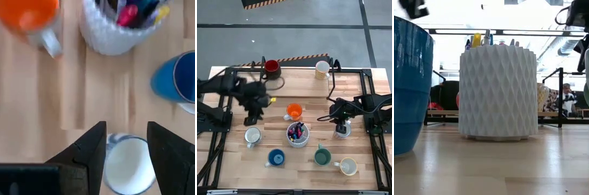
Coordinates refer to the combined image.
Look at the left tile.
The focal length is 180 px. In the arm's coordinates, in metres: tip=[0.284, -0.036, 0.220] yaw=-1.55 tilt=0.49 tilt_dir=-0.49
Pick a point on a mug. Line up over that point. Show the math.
Mug: pixel (125, 166)
Going straight down, the gripper lands at: (88, 117)
Offset right in the image ≈ 0.041 m
Offset up in the image ≈ -0.064 m
Image right, in the arm's axes = (cos(yaw), sin(yaw)) = (cos(-1.55), sin(-1.55)) = (0.021, -1.000)
Image up, in the arm's axes = (-sin(yaw), cos(yaw)) = (1.000, 0.021)
Move = offset right × image right + offset up × image up = 0.041 × (0.021, -1.000) + (-0.064) × (1.000, 0.021) = (-0.063, -0.042) m
Goal = tip + move = (0.284, -0.036) + (-0.063, -0.042) = (0.221, -0.078) m
Length of the move = √((-0.063)² + (-0.042)²) = 0.076 m
Already lined up (within 0.02 m)? 0.076 ≥ 0.02, so no
